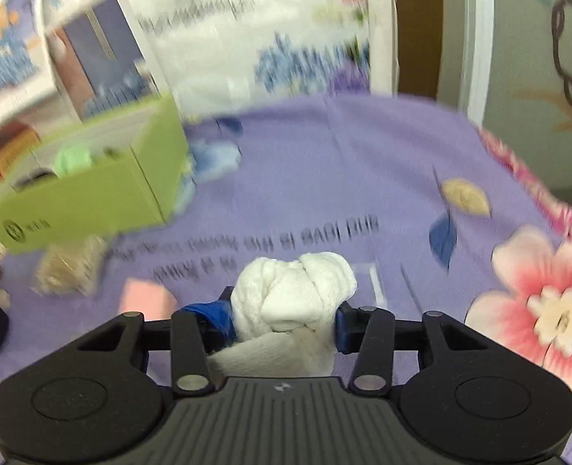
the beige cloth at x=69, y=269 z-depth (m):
0.238
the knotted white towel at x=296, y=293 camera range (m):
0.117
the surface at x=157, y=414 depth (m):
0.046
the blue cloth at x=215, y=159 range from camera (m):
0.364
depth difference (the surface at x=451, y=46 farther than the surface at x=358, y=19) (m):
0.707
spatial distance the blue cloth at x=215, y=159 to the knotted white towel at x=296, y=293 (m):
0.288
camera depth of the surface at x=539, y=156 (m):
0.483
